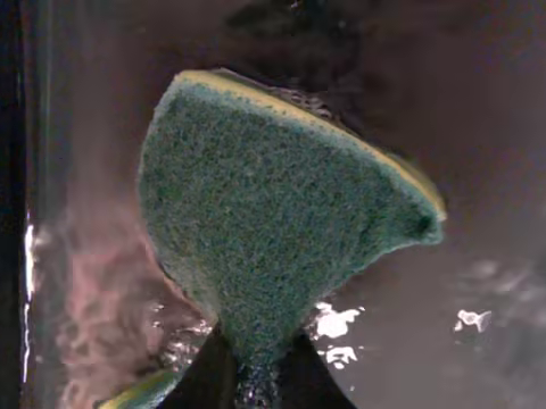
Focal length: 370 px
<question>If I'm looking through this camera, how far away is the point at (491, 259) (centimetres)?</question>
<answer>approx. 10.3 centimetres</answer>
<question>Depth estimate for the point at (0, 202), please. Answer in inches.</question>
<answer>approx. 3.5 inches</answer>
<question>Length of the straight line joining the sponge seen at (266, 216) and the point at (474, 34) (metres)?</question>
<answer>approx. 0.064 metres</answer>
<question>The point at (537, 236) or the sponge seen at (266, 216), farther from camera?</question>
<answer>the point at (537, 236)</answer>
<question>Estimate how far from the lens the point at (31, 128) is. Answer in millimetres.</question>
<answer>approx. 90 millimetres</answer>
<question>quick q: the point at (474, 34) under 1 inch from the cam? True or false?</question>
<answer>false</answer>
